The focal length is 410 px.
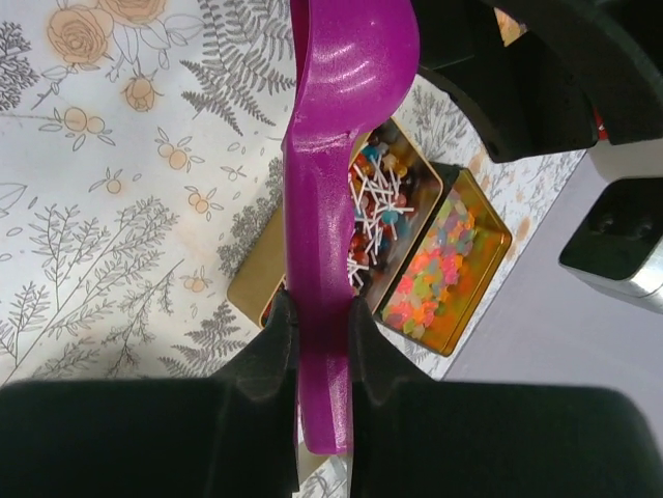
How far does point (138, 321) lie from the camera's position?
28.5cm

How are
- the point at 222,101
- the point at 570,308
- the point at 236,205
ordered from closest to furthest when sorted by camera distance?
the point at 222,101
the point at 236,205
the point at 570,308

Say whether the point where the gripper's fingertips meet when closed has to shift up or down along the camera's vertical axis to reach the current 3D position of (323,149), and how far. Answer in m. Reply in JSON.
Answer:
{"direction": "up", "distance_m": 0.053}

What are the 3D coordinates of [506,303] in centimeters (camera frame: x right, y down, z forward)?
(28.4, 8.1, 66.2)

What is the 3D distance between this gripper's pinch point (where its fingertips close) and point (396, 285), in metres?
0.232

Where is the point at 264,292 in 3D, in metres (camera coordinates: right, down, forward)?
(-0.049, 0.028, 0.297)

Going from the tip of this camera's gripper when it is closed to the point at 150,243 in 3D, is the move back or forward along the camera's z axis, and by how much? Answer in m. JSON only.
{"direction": "forward", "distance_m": 0.125}

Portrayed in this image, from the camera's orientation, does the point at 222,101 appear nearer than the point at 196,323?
Yes

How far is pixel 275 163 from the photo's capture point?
31.6cm

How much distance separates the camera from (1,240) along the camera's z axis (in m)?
0.221

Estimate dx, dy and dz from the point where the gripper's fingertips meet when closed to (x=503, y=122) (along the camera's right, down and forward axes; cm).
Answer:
(7.7, -7.6, 2.8)

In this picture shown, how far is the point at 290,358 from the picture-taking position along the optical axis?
94mm

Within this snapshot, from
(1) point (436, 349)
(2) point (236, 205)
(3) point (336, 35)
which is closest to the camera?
(3) point (336, 35)

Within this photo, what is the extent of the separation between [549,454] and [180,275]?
29.3cm

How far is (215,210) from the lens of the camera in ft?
0.975

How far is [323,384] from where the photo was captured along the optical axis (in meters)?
0.138

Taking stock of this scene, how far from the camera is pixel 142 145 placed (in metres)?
0.252

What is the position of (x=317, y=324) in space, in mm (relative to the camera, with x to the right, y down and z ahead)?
(-5, 24, 137)

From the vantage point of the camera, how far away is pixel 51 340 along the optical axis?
253 mm

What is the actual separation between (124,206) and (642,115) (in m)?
0.261

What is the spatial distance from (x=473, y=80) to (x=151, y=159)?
196 millimetres

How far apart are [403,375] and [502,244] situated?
46.6 centimetres

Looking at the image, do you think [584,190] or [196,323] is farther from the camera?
[584,190]

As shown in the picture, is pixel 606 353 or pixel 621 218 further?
pixel 606 353

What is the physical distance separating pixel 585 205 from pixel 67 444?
2.595 feet

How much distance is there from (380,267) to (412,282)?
3.44 inches

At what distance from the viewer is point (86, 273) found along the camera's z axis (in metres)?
0.254
